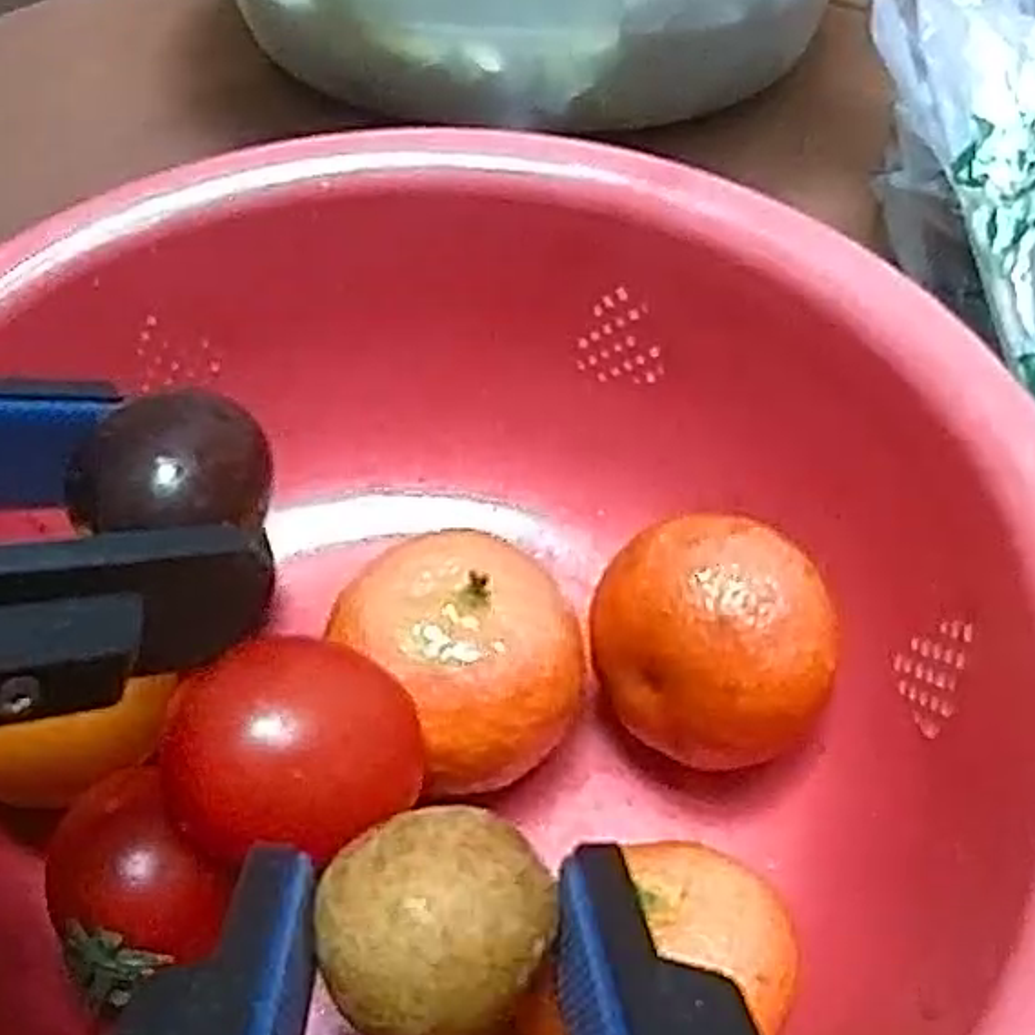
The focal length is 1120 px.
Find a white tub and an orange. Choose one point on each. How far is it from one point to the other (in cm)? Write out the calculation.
White tub: pixel (421, 2), depth ≈ 23.3 cm
Orange: pixel (461, 619), depth ≈ 15.3 cm
Gap in the image plane ≈ 14.1 cm
Depth gap = 23.3 - 15.3 = 8.0 cm
Total distance = √(gap in the image plane² + depth gap²) = √(14.1² + 8.0²) = 16.2 cm
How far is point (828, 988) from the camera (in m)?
0.131
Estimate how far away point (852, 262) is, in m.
0.158
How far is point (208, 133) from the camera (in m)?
0.291
